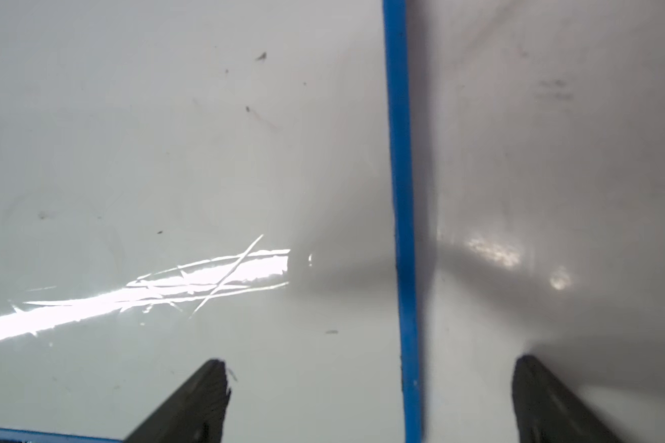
Query: Along the tool's pointing axis, how far past the tip is the whiteboard located at x=153, y=210?
Result: 1.8 inches.
Query: The whiteboard located at x=153, y=210, left or right of the fingertips, and how much?
Result: Left by 3.2 inches.
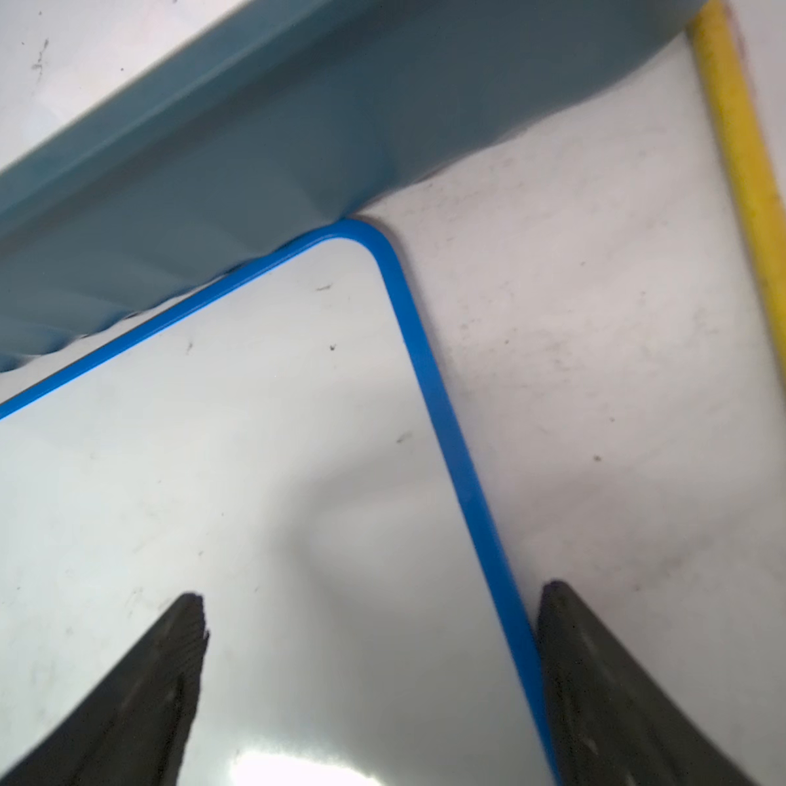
Query: Along the tool's pointing axis, how far past the tip is the whiteboard located at x=240, y=460?
Result: 1.8 inches.
Query: The whiteboard located at x=240, y=460, left or right of the fingertips, and how much?
Result: Left by 1.5 inches.
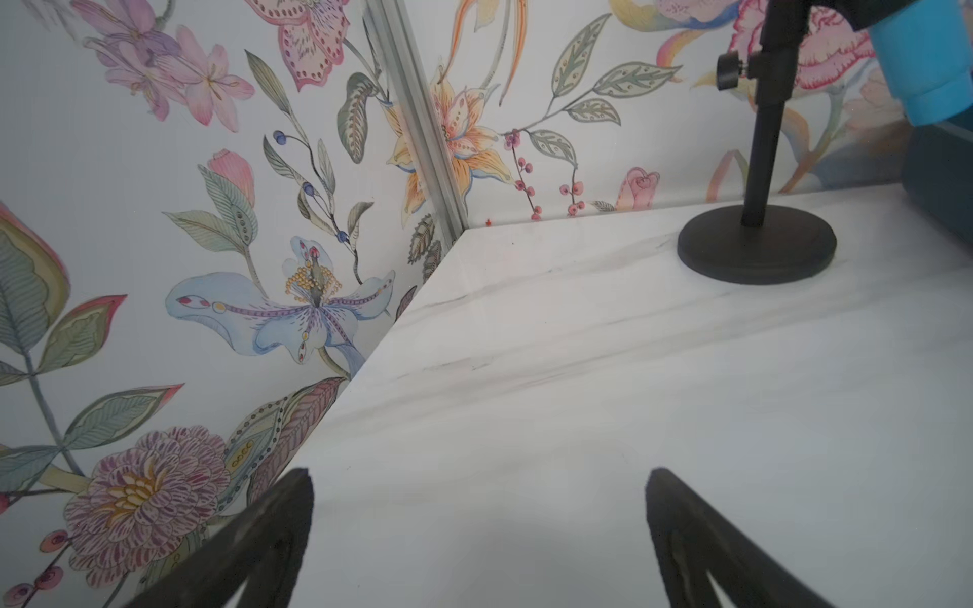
Query: Along the tool's pointing axis, how far past the tip is the black stand located at x=755, y=243?
Result: 8.3 inches.
Query: The black stand located at x=755, y=243, left or right of the fingertips, and how much?
Result: Right by 9.1 inches.
